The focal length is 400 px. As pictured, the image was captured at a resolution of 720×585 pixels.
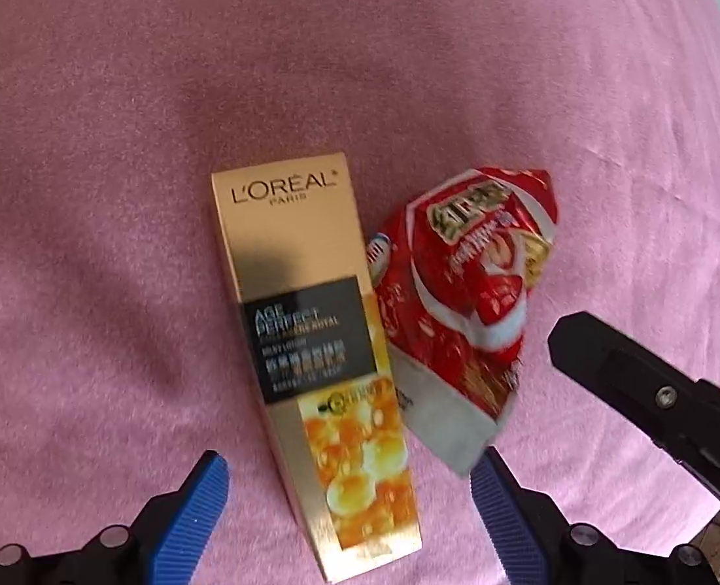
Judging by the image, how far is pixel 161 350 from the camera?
11.0 cm

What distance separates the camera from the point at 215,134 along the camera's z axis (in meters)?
0.115

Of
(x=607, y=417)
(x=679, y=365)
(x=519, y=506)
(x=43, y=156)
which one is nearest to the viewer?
(x=519, y=506)

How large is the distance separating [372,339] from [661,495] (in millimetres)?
271

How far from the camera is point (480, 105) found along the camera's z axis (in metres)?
0.147

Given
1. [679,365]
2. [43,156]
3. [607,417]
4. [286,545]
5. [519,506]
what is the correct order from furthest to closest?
[679,365] > [607,417] > [286,545] > [43,156] > [519,506]

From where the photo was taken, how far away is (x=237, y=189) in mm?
88

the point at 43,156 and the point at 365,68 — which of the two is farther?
the point at 365,68

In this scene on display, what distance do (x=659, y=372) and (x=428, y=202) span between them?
82 mm

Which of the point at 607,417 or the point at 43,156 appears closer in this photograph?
the point at 43,156

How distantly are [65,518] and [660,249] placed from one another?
315 mm

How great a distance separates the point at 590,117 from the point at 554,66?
0.031m

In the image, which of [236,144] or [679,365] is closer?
[236,144]

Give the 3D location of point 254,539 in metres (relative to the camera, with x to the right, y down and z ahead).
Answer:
(-0.037, 0.085, 0.117)

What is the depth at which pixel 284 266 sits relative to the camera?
93 millimetres

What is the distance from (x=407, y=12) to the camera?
136 millimetres

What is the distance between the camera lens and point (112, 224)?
105 mm

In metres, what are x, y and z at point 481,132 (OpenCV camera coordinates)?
(0.048, -0.065, 0.146)

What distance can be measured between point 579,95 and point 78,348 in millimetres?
240

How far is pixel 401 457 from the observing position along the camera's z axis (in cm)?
10.6

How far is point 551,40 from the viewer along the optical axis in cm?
16.2

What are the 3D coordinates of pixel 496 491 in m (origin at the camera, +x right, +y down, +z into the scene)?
(0.034, 0.048, 0.086)

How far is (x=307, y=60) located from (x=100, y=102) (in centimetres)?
7.1
